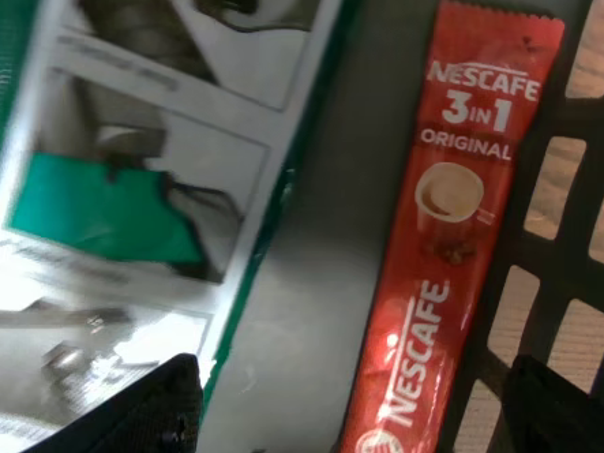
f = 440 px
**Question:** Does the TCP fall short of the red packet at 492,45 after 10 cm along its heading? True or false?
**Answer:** False

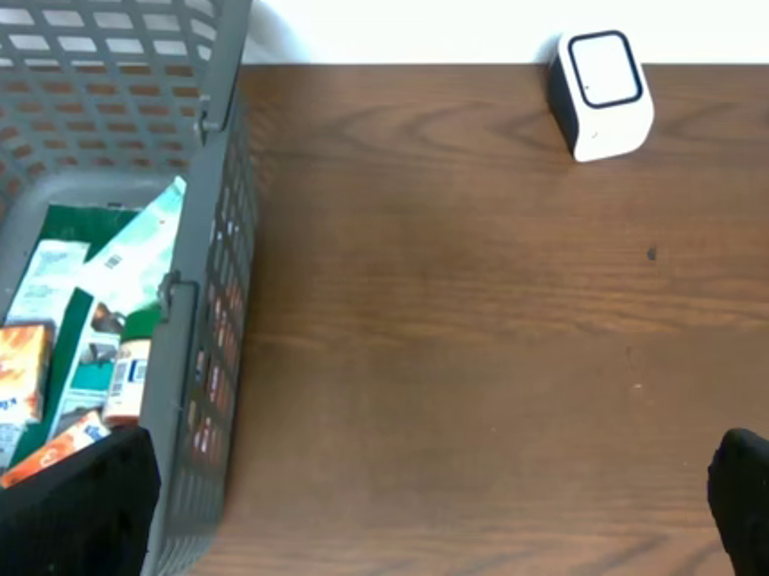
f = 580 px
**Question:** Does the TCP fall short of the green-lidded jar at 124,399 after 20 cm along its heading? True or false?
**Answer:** True

